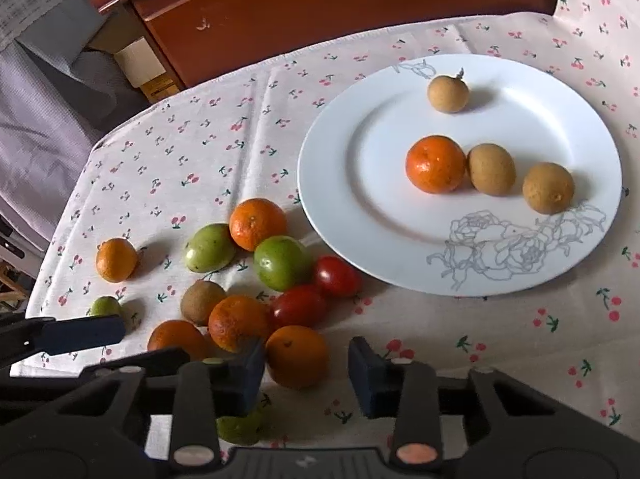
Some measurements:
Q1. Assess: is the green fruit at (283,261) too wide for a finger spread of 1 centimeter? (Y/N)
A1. Y

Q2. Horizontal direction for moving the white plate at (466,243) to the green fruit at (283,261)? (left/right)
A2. left

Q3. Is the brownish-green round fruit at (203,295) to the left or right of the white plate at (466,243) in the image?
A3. left

